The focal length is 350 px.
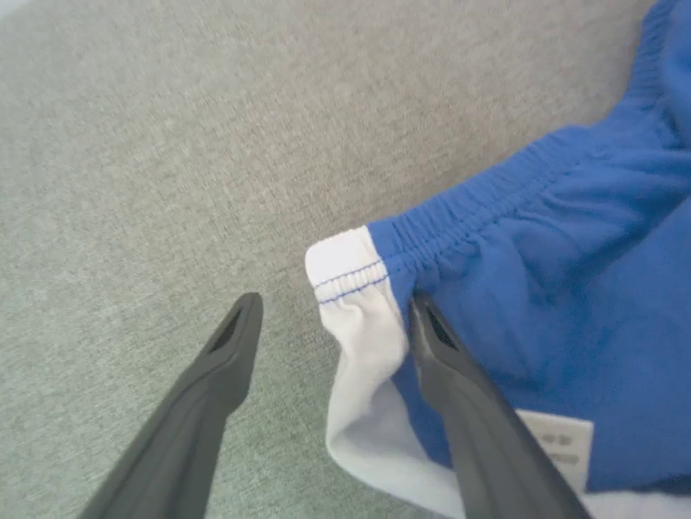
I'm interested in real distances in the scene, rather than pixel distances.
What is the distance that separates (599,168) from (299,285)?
0.352ft

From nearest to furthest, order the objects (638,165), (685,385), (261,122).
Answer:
(685,385) → (638,165) → (261,122)

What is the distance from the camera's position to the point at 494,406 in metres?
0.067

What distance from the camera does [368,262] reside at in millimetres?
105

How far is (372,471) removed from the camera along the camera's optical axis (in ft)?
0.317

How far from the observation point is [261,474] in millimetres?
108

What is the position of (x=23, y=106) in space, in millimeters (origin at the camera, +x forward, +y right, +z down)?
(165, -154, -74)

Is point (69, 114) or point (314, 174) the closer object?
point (314, 174)

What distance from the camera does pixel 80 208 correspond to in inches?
5.55

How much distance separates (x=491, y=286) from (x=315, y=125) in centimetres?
8.8

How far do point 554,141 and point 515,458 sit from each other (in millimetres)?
105

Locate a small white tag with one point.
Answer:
[562, 443]

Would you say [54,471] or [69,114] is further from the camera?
[69,114]

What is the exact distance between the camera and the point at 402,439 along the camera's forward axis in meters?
0.102

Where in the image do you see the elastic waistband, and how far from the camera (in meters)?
(486, 194), 0.114 meters

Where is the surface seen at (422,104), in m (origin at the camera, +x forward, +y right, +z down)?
(0.136, 0.029, -0.059)

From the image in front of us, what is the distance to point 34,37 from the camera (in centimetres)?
18.5

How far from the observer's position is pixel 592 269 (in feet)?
0.354

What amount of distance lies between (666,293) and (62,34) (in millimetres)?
283
